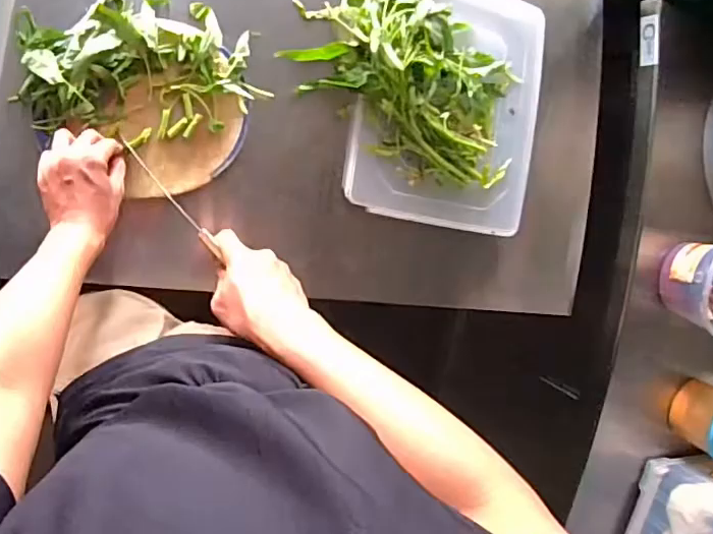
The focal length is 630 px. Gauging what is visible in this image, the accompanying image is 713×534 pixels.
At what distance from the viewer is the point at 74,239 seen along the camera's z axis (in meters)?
0.571

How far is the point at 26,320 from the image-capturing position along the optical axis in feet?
1.402

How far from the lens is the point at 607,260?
40.54 inches

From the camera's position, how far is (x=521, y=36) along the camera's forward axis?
0.863 meters

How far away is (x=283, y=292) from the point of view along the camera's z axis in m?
0.618

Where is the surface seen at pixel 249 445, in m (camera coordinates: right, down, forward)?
(-0.062, 0.106, 0.356)

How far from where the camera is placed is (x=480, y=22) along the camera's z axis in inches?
32.73

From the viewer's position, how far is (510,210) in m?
0.897

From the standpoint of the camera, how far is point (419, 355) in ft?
5.660

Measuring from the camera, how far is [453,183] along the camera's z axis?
0.856 m
